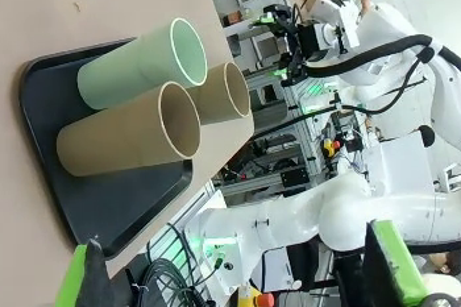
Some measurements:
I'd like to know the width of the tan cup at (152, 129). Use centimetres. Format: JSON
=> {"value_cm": 7.1}
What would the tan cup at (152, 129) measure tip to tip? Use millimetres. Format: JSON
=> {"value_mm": 174}
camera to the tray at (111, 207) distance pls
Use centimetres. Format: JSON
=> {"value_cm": 62.0}
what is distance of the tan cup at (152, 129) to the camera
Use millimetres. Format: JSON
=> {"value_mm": 487}
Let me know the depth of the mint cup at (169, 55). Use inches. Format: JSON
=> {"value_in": 21.8}
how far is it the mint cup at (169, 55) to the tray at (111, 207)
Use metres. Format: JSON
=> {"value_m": 0.222}
